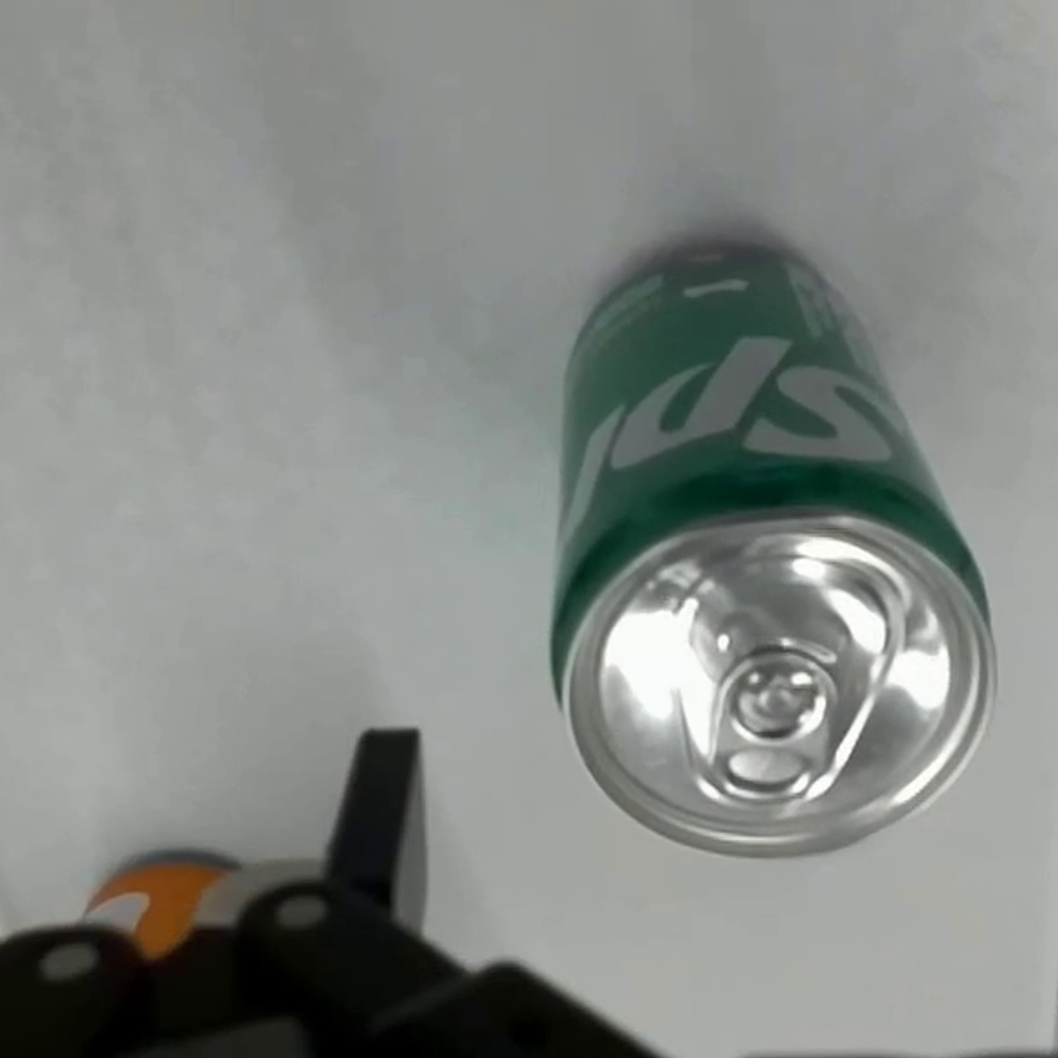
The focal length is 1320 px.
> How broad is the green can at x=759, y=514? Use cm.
5.4 centimeters
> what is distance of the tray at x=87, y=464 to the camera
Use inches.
10.5 inches
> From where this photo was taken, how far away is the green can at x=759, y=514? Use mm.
153 millimeters
